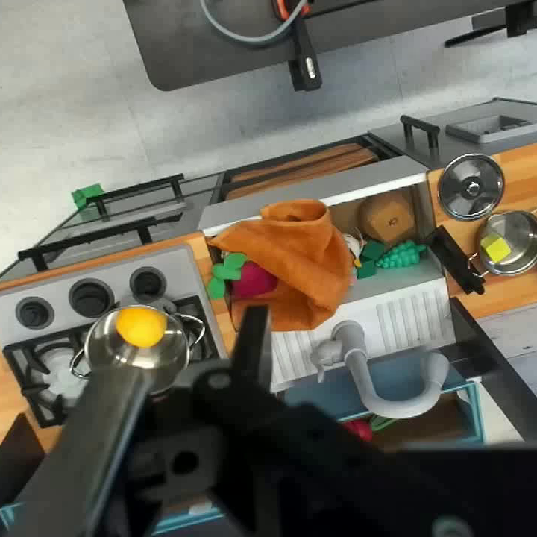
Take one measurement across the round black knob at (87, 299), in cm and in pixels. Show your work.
Actual size ~ 5.5 cm
Endpoints: (70, 299), (112, 299)
Apparent size = 112 - 70 = 42 px
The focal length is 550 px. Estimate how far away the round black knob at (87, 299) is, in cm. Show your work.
Depth = focal length * actual size / apparent size = 550 * 5.5 / 42 = 72.0 cm
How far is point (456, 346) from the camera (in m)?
0.833
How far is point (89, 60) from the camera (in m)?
1.148
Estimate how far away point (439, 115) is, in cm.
122.5
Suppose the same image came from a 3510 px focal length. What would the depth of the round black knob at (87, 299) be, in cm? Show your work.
Depth = focal length * actual size / apparent size = 3510 * 5.5 / 42 = 459.6 cm
